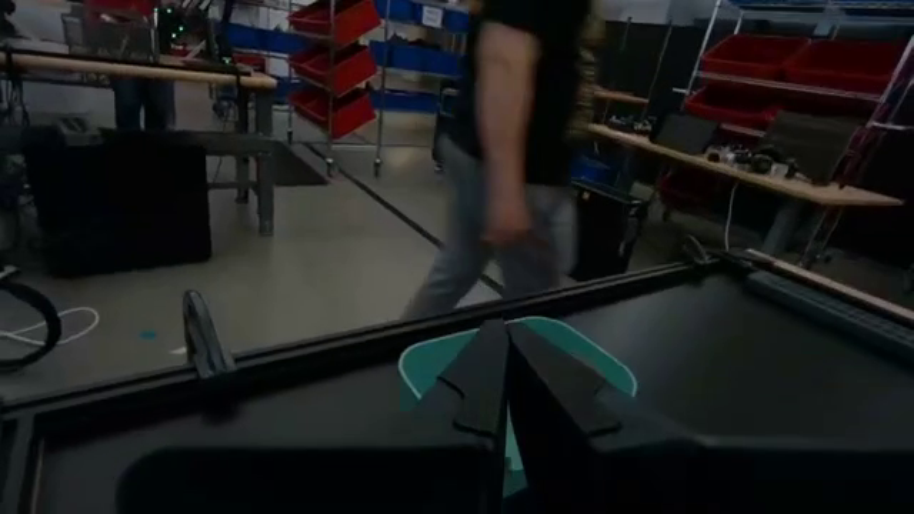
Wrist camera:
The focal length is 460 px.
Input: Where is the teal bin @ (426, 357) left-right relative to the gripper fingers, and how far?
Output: Left: 1.4 inches.
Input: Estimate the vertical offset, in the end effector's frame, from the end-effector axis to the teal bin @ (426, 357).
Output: Down: 4.7 inches.
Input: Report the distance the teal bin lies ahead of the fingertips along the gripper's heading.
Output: Approximately 7.3 inches.
